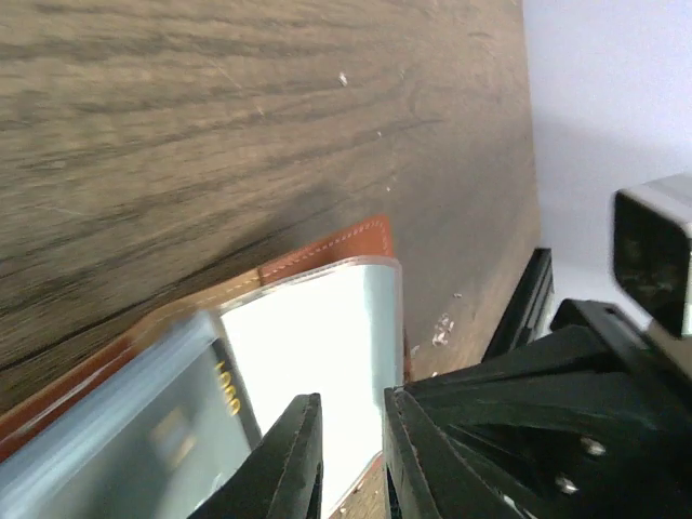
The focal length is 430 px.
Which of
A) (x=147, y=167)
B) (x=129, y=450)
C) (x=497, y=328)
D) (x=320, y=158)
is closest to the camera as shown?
(x=129, y=450)

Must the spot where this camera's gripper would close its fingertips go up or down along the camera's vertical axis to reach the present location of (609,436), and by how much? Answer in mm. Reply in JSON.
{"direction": "down", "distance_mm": 20}

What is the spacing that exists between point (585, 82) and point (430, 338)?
1.534ft

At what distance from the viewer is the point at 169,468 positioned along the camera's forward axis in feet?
0.289

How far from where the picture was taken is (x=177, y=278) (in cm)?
11.5

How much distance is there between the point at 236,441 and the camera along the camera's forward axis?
0.358 ft

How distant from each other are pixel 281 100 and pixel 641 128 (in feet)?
1.828

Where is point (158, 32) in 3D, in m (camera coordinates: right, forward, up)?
(-0.051, 0.111, 0.061)

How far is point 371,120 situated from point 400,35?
6.4 centimetres

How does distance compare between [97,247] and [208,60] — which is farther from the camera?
[208,60]

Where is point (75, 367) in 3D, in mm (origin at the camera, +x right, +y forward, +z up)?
(-61, 93, -23)

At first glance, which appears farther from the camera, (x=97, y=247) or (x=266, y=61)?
(x=266, y=61)

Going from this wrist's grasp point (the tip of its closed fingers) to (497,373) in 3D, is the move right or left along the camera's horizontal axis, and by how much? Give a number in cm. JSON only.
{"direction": "right", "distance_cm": 5.3}

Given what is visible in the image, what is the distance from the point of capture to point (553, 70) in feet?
1.811

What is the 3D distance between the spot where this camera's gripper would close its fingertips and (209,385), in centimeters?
3.6

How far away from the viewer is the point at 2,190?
0.271ft

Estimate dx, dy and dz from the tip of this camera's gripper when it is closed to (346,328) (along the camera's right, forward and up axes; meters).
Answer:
(-0.002, 0.052, 0.012)

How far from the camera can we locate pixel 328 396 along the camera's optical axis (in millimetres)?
146

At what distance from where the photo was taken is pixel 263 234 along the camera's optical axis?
143 mm

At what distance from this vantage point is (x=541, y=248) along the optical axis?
634mm

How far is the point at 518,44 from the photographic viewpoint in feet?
1.576

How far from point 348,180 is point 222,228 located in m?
0.074

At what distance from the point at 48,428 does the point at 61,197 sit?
0.048m

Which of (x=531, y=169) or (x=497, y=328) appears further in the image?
(x=531, y=169)

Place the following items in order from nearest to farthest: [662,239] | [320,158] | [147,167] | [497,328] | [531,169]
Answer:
1. [147,167]
2. [662,239]
3. [320,158]
4. [497,328]
5. [531,169]

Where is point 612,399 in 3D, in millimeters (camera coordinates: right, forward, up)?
(85, 135, -44)
